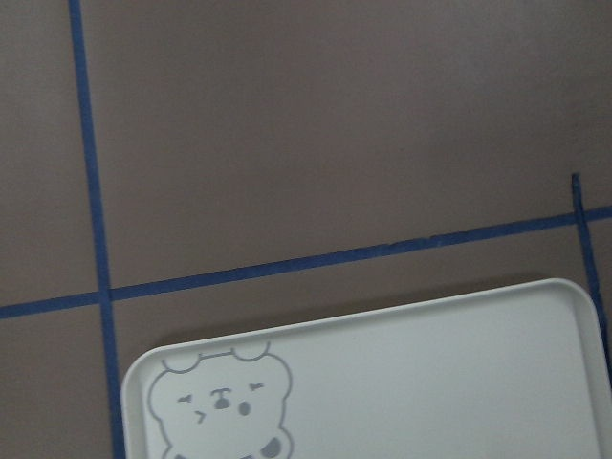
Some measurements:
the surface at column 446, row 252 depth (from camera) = 0.374 meters
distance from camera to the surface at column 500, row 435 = 0.359 meters
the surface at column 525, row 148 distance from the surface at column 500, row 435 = 0.240 meters
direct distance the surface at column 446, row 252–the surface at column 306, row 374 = 0.153 meters
